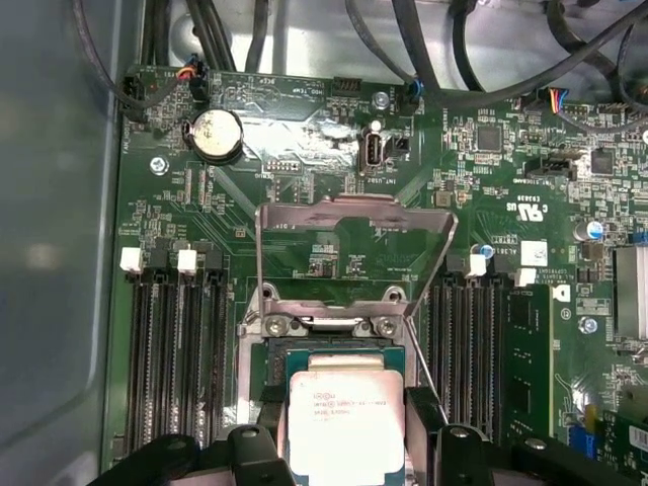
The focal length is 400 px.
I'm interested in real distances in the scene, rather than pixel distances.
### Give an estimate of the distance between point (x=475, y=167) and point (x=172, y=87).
0.135 m.

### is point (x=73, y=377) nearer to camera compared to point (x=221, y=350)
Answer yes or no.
Yes.

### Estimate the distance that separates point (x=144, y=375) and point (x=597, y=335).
0.203 m.

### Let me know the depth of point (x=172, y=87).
0.155 m.

